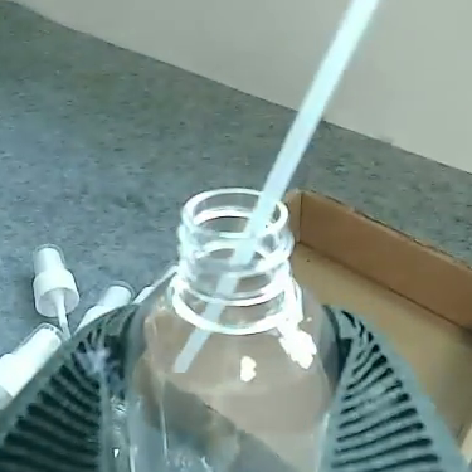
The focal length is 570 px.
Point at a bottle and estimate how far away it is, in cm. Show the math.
Position in the image: (228, 422)
Endpoints: (127, 351), (335, 351)
Span in pixels = 335 - 127 = 208 px
Physical span ≈ 3.9 cm
Depth = focal length × physical span / span in pixels = 570 × 3.9 / 208 = 10.7 cm
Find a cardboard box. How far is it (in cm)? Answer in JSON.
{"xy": [457, 321], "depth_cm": 32.5}
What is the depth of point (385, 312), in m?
0.332
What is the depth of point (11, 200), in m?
0.393
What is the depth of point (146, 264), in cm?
35.2
